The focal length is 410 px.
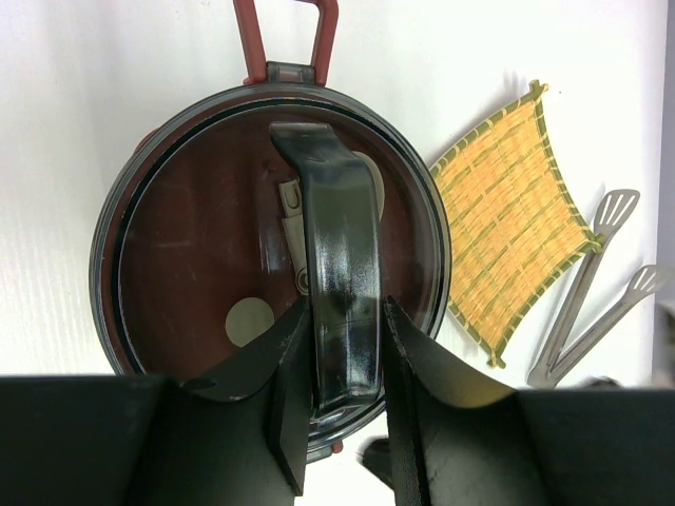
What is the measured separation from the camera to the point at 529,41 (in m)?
0.440

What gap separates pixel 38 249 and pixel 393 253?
0.235 metres

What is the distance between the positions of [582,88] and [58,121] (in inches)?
20.95

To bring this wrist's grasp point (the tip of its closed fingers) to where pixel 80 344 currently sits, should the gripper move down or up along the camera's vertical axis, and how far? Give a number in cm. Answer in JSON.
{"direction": "down", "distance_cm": 4.3}

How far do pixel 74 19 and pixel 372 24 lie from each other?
22.4cm

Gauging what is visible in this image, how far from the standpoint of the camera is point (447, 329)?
428 mm

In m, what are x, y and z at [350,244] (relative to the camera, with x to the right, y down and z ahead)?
(0.002, -0.003, 0.125)

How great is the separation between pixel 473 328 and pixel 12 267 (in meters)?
0.392

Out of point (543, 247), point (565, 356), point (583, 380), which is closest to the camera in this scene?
point (543, 247)

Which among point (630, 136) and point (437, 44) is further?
point (630, 136)

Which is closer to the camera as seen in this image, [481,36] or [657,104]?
[481,36]

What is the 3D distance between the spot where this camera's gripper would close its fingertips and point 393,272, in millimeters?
44

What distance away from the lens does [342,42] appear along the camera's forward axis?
1.127 ft

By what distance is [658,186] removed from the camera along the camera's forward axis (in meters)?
0.584

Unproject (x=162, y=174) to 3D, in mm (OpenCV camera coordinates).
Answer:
(-64, -28, 145)

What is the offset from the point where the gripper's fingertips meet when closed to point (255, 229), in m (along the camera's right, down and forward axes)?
(-0.035, -0.029, 0.013)

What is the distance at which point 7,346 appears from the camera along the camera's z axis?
0.862ft

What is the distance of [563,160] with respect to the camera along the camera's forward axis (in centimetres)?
48.4

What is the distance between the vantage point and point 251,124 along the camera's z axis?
157mm

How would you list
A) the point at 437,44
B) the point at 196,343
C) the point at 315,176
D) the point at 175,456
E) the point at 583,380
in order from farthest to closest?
the point at 583,380 > the point at 437,44 > the point at 196,343 > the point at 315,176 > the point at 175,456

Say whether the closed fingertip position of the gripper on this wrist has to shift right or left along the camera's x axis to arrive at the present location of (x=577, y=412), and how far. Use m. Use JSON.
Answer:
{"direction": "right", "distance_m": 0.017}

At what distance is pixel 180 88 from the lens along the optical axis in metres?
0.293

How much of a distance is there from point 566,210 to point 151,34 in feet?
1.495

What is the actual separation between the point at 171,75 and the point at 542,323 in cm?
46.9

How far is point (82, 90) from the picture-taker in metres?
0.267

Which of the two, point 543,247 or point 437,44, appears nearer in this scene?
point 437,44

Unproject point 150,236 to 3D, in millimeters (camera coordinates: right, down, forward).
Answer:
(-69, -6, 147)
